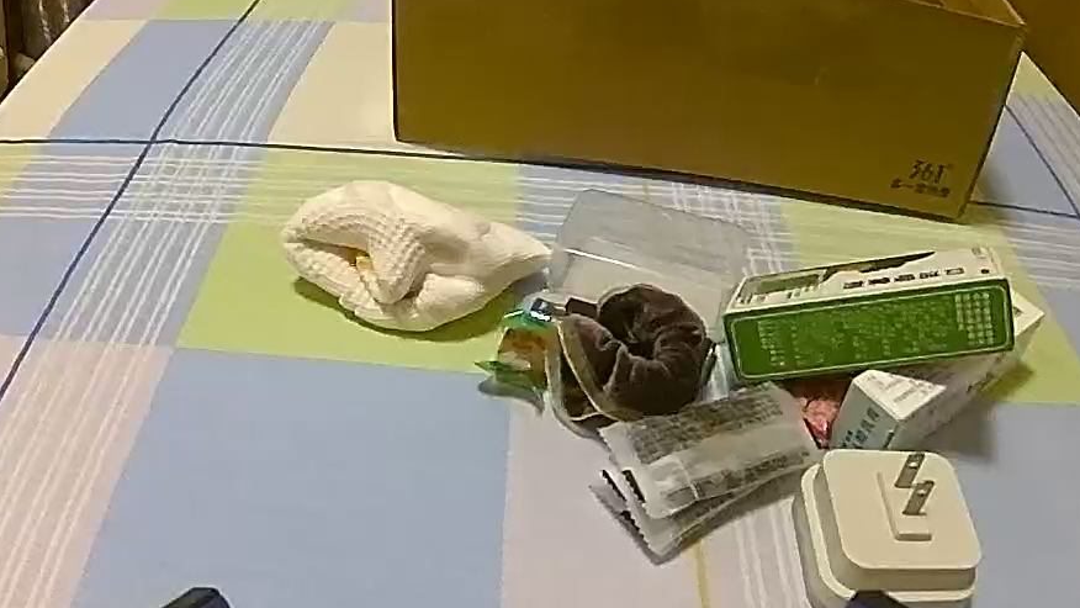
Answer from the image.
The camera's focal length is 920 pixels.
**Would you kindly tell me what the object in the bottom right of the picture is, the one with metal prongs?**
It is a white plug-in charger adapter.

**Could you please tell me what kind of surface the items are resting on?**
They are resting on a surface covered with a pastel checked cloth.

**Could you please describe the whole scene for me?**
A small pile of everyday items, including a dark scrunchie, some flat packets, small boxes and a white plug adapter, lies on a checked cloth. A crumpled white textured cloth sits to the left of the pile. A large brown cardboard box stands behind them.

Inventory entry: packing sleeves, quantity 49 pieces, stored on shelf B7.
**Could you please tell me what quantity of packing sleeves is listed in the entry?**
The listed quantity is 49 pieces.

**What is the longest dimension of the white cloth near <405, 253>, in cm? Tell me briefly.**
The maximum extent of the white cloth near <405, 253> is roughly 9.4 cm.

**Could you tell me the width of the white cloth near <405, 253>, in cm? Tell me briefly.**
The white cloth near <405, 253> is roughly 5.8 cm across.

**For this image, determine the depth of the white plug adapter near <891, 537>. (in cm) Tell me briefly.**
The z-distance from the camera to the white plug adapter near <891, 537> is 29.7 cm.

